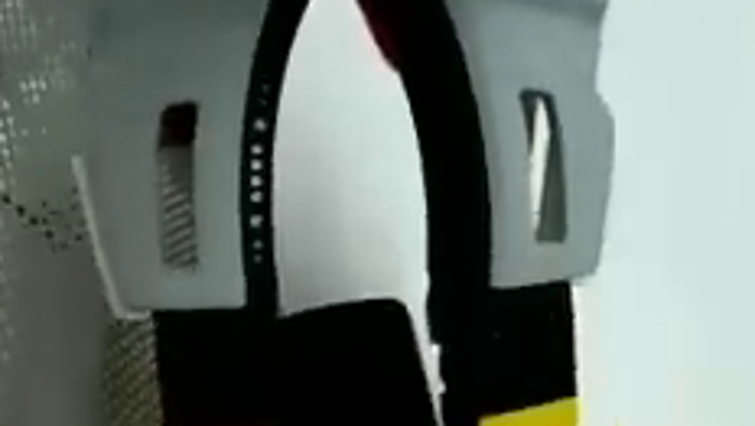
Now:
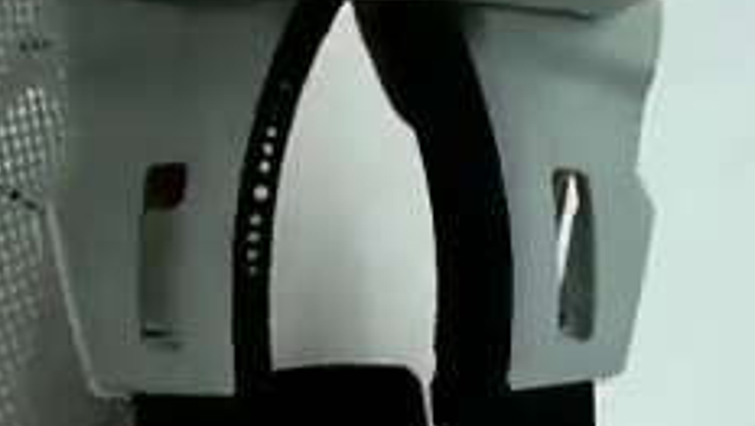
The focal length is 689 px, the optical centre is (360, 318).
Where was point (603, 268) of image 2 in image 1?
[572, 176]
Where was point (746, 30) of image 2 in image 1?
[695, 0]
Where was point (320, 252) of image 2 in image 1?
[312, 205]
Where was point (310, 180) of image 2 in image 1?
[297, 143]
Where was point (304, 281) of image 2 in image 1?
[299, 231]
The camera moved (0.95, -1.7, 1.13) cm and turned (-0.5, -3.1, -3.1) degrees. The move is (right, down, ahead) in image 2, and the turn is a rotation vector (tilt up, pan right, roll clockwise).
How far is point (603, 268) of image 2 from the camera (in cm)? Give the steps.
In image 1: (572, 176)
Lens distortion: too large to triangulate
Estimated depth ≈ 9.6 cm
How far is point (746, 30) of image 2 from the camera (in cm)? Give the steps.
In image 1: (695, 0)
Lens distortion: too large to triangulate
Estimated depth ≈ 27.0 cm
